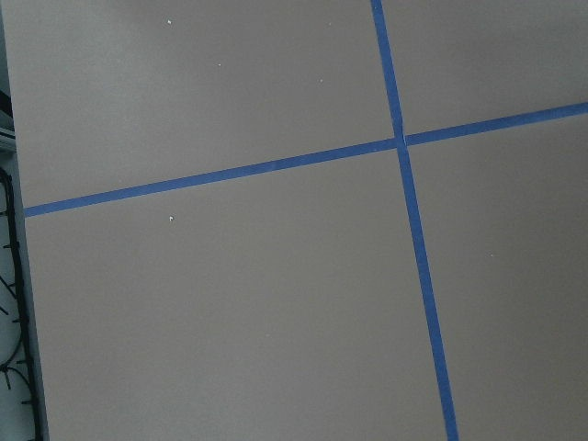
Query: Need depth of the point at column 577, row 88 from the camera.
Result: 37.8 cm
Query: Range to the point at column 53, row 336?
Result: 44.6 cm
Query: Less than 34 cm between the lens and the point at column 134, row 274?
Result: no
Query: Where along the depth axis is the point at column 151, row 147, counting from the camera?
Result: 43.9 cm
